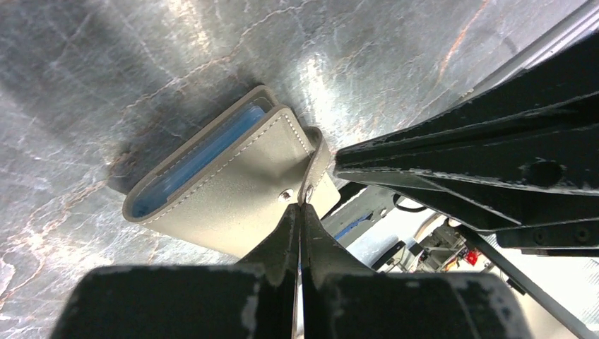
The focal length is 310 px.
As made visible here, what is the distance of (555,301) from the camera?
2.542 metres

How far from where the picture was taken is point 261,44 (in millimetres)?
115

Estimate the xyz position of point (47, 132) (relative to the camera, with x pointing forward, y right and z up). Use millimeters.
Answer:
(90, -77, 12)

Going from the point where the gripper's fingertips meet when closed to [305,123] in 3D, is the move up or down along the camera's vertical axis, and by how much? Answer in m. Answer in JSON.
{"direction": "up", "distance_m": 0.044}

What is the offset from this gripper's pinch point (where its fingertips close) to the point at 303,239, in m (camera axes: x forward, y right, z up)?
(-0.049, 0.002, -0.004)

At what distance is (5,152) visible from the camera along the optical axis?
8.7cm

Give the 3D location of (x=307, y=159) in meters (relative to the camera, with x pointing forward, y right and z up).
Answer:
(0.140, 0.001, 0.005)

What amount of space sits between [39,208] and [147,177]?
0.118 ft

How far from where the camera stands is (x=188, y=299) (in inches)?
1.22

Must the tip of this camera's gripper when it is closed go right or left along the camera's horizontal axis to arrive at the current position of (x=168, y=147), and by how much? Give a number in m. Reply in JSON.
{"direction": "left", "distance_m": 0.052}

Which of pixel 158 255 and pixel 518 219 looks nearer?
pixel 518 219

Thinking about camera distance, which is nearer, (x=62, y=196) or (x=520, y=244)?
(x=62, y=196)

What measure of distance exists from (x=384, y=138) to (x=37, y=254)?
0.474 feet

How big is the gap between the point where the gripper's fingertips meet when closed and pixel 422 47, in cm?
12.6

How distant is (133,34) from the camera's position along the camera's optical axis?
0.286ft

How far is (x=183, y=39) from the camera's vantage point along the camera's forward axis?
97 mm

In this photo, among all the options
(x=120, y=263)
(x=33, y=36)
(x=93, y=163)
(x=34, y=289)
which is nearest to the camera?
(x=33, y=36)

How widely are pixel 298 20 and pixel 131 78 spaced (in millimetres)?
64

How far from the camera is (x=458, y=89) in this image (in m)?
0.268

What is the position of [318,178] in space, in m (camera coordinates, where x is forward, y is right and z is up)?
(0.146, 0.006, -0.003)

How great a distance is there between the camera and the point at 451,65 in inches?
8.97

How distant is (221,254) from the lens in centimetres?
20.4

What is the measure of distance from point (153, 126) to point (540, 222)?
0.486 ft

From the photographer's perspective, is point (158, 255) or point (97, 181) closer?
point (97, 181)

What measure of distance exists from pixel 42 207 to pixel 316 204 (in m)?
0.112

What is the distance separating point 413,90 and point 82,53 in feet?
0.637

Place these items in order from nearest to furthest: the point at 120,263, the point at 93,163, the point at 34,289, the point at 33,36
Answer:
the point at 33,36, the point at 93,163, the point at 34,289, the point at 120,263
